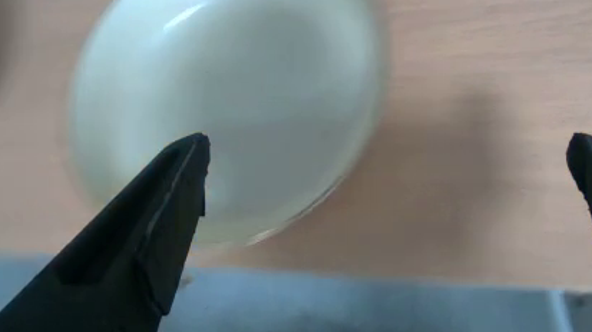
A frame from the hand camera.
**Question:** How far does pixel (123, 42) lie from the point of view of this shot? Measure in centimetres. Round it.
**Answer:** ~25 cm

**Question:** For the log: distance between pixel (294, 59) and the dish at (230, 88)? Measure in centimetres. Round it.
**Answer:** ~4 cm

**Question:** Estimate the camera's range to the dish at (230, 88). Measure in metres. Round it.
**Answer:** ~0.25 m

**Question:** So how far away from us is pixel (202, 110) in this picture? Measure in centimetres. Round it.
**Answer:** ~25 cm

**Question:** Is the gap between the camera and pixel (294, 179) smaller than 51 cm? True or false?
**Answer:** true

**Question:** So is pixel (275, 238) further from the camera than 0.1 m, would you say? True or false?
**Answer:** true

